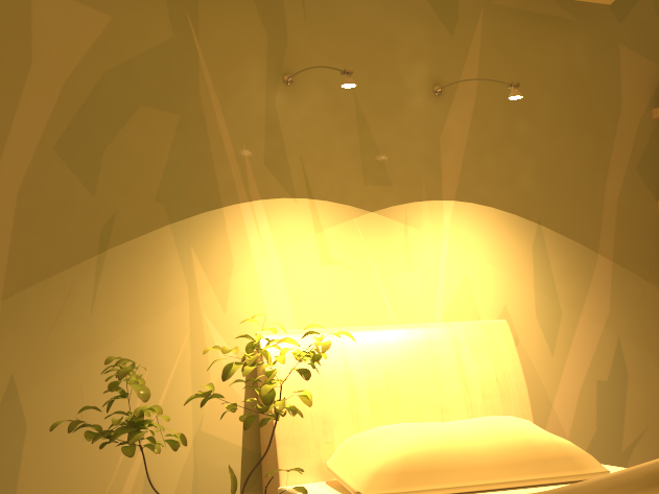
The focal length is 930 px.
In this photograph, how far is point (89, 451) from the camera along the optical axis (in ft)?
9.69

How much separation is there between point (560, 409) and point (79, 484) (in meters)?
1.89

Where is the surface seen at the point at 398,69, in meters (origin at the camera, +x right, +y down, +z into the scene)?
(0.26, -0.67, 3.56)

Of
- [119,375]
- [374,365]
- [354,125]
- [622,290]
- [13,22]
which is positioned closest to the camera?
[119,375]

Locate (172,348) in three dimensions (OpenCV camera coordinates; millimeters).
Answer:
(-524, 340, 3098)

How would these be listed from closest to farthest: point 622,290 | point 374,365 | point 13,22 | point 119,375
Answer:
point 119,375, point 13,22, point 374,365, point 622,290

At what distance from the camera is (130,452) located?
8.50ft

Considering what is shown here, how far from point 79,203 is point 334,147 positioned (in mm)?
940

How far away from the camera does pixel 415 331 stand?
11.1ft

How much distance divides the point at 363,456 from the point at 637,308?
169 cm

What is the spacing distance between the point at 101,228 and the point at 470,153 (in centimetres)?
146

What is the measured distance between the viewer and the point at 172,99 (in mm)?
3195

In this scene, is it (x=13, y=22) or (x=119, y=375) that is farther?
(x=13, y=22)

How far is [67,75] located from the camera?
3065mm

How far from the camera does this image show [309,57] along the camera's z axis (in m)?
3.42

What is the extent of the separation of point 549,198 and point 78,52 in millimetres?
1903

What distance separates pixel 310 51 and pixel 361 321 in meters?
1.00

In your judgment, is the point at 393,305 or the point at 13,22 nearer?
the point at 13,22

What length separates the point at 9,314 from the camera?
9.54 ft

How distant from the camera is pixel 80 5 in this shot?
3.11 meters

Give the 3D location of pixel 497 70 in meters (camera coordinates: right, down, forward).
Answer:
(0.67, -0.70, 3.74)

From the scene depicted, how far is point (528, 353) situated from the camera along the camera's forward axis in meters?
3.66

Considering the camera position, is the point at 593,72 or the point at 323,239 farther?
the point at 593,72
